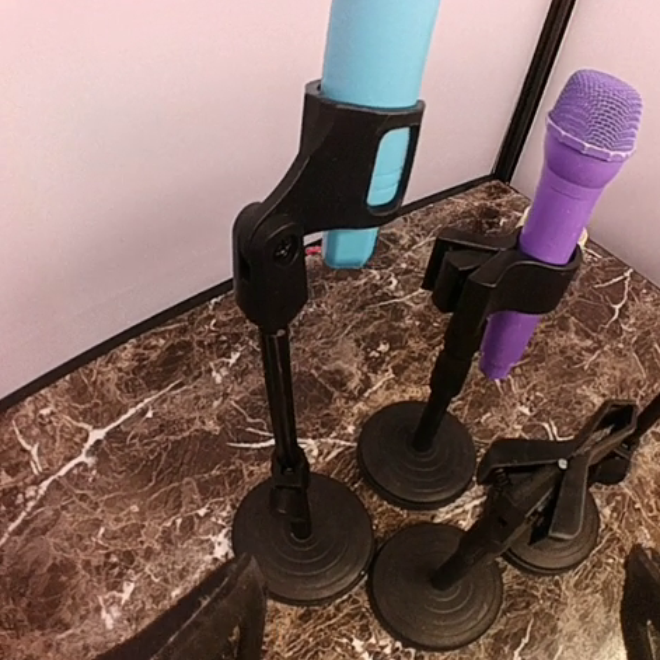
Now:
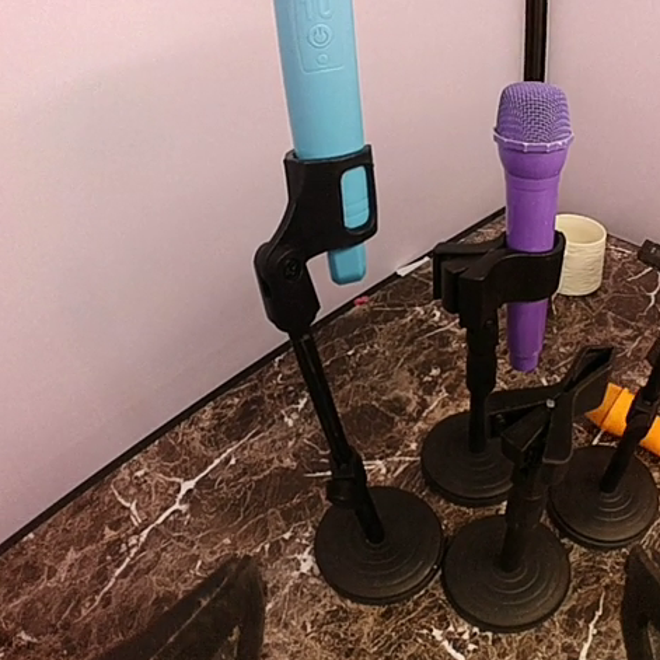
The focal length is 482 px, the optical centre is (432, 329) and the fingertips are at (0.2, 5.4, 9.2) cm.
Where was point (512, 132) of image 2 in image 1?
[574, 126]
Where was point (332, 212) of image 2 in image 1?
[356, 180]
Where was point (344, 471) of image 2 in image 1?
[288, 478]
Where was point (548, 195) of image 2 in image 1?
[585, 206]
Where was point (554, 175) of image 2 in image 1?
[599, 187]
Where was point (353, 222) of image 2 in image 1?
[377, 198]
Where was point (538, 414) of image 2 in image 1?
[548, 473]
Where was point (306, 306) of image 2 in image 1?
[293, 300]
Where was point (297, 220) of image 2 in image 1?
[305, 182]
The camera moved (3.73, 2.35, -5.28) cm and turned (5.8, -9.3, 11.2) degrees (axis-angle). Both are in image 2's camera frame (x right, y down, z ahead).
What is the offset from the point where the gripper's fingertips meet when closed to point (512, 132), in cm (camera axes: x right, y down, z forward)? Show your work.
In image 1: (574, 126)
Lens distortion: significant, but it mostly cancels in the depth
Without the rotation = (574, 126) rotated by (-5.8, 9.3, -11.2) degrees = (616, 140)
Parallax in x = 616 − 512 = 104 px
Pixels from centre = 616 − 432 = 184 px
Depth = (focal length × move right − pixels from centre × move ahead) / parallax = (482 × 3.73 − 184 × (-5.28)) / 104 = (1797.86 − (-971.52)) / 104 = 2769.38 / 104 = 26.6 cm
Right of the camera ≈ 4.7 cm
Down from the camera ≈ -11.7 cm
Offset = (right, down, depth) − fingertips = (4.7, -11.7, 26.6) − (0.2, 5.4, 9.2) = (4.5, -17.1, 17.4) cm
Is that point where the fingertips would close? no
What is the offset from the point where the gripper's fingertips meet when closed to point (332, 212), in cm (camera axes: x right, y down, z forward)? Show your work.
In image 1: (356, 180)
Lens distortion: small
Without the rotation = (356, 180) rotated by (-5.8, 9.3, -11.2) degrees = (414, 243)
Parallax in x = 414 − 332 = 82 px
Pixels from centre = 414 − 432 = -18 px
Depth = (focal length × move right − pixels from centre × move ahead) / parallax = (482 × 3.73 − (-18) × (-5.28)) / 82 = (1797.86 − 95.04) / 82 = 1702.82 / 82 = 20.8 cm
Right of the camera ≈ -4.4 cm
Down from the camera ≈ -5.2 cm
Offset = (right, down, depth) − fingertips = (-4.4, -5.2, 20.8) − (0.2, 5.4, 9.2) = (-4.6, -10.6, 11.6) cm
Is that point where the fingertips would close? no
